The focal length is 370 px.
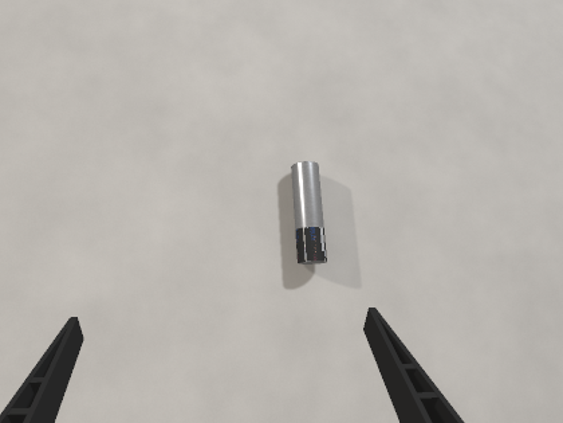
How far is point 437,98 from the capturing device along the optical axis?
305 millimetres

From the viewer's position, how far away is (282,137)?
0.264m

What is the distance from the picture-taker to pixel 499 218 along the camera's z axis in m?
0.291

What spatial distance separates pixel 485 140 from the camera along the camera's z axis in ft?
1.003

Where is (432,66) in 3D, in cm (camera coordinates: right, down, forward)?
(11.9, -11.8, 31.1)

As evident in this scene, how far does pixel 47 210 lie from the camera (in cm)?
21.4

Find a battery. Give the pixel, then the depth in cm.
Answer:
(308, 214), 23.7 cm

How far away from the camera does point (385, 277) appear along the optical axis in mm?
259

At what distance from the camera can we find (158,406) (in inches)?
8.15

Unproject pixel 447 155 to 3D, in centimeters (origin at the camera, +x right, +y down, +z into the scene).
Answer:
(12.1, -4.3, 29.4)

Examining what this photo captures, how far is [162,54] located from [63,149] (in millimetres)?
98

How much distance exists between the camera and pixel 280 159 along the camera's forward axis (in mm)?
260
